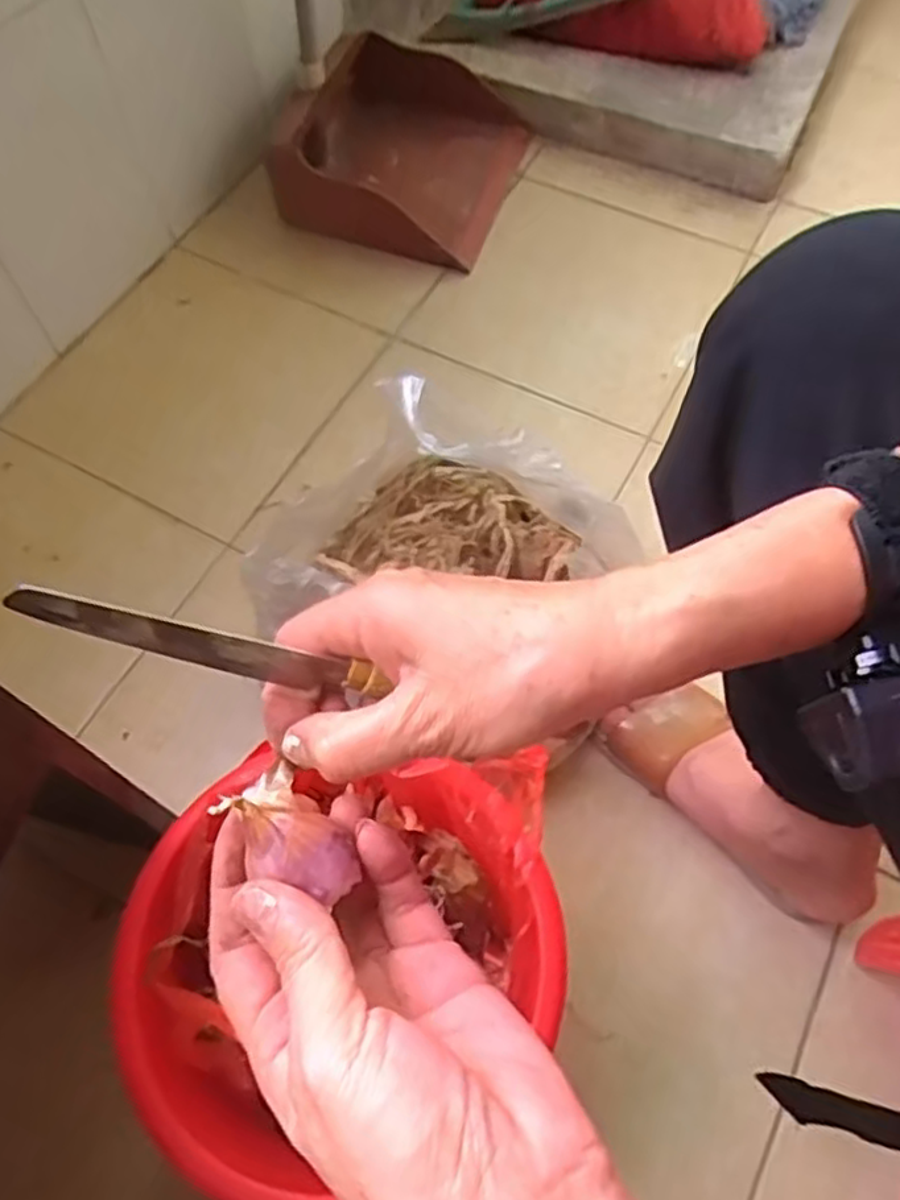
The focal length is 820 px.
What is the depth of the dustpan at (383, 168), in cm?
97.8
